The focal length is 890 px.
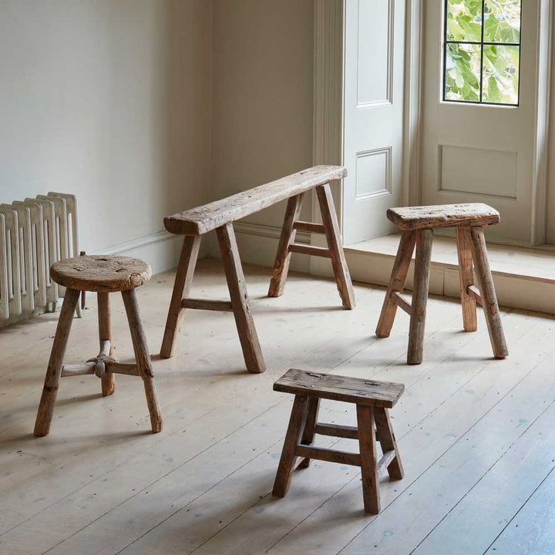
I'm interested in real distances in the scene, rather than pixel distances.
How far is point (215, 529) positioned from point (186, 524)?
9 centimetres

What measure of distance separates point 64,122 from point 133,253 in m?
0.90

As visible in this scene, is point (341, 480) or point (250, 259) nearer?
point (341, 480)

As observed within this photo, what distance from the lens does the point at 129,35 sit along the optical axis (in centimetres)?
482

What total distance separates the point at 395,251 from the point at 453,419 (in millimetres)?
1879

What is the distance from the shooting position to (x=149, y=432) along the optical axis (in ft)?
10.5

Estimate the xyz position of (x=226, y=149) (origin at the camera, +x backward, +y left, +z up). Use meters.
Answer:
(-5.51, 0.32, 0.79)

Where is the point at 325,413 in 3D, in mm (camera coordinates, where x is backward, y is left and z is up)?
(-3338, -180, -509)

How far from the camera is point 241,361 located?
3.89m

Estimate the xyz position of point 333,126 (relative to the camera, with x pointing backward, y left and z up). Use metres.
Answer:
(-4.98, -0.31, 0.85)

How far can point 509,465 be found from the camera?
9.69 feet

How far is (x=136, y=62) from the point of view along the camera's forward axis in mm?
4891

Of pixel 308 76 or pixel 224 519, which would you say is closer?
pixel 224 519

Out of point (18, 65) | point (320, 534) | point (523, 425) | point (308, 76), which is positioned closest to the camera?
point (320, 534)

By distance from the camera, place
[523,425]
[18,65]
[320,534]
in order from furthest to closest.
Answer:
[18,65] → [523,425] → [320,534]

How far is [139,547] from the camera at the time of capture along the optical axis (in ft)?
8.14

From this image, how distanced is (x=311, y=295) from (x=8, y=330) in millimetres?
1596

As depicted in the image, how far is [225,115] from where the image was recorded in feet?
17.9

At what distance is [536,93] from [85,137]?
2.45m

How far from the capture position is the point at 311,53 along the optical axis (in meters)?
5.04

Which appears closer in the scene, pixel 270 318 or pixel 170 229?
pixel 170 229

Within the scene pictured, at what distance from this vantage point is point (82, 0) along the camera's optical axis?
449cm

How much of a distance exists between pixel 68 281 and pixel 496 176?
9.79ft
